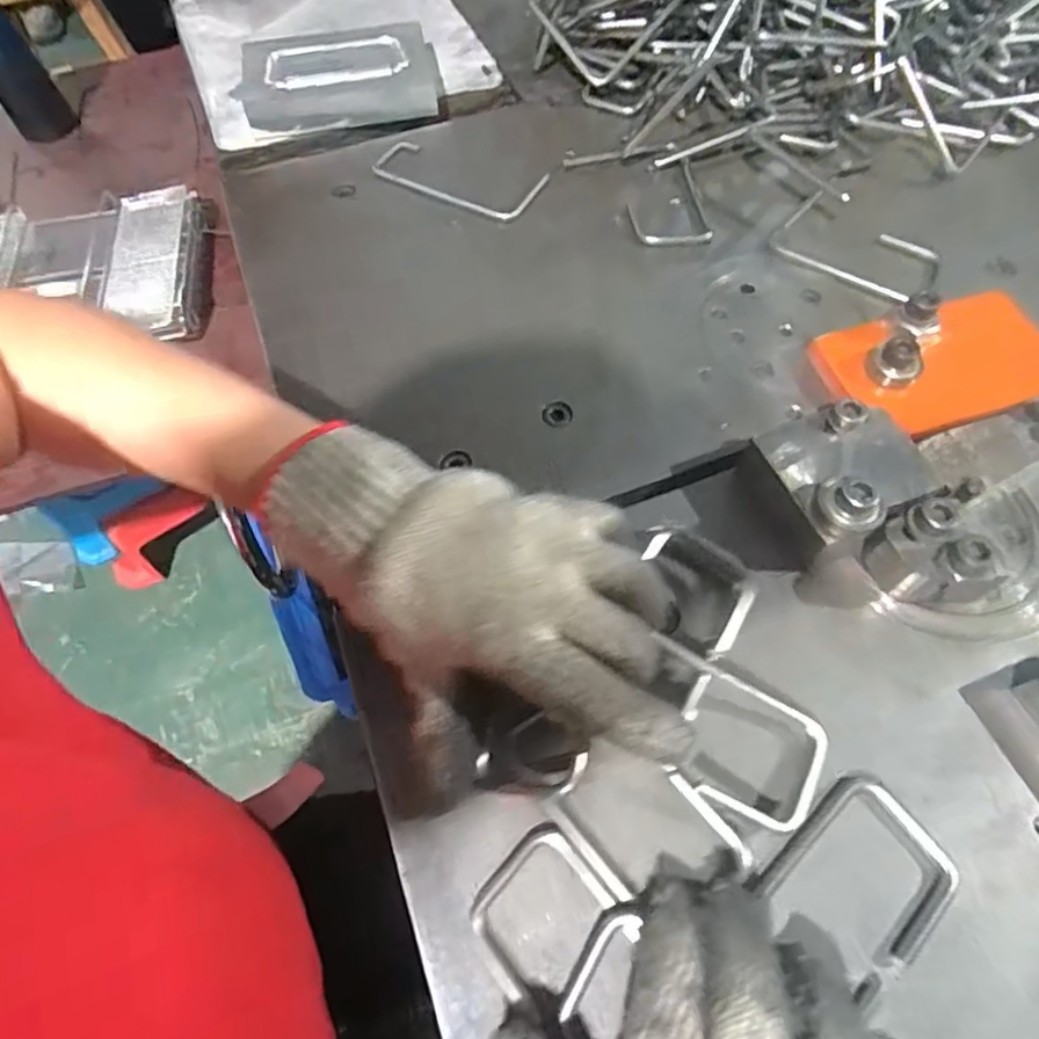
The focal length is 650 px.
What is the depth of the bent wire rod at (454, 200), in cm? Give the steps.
Opposite edges: (373, 164), (534, 201)
Actual size ≈ 11.9 cm
Size in pixels = sqrt((534 - 373)^2 + (201 - 164)^2) = 165 px
Depth = focal length * actual size / size in pixels = 650 * 11.9 / 165 = 46.9 cm
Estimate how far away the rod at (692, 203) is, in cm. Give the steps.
Opposite edges: (679, 163), (708, 244)
Actual size ≈ 5.8 cm
Size in pixels = sqrt((708 - 679)^2 + (244 - 163)^2) = 86 px
Depth = focal length * actual size / size in pixels = 650 * 5.8 / 86 = 43.8 cm
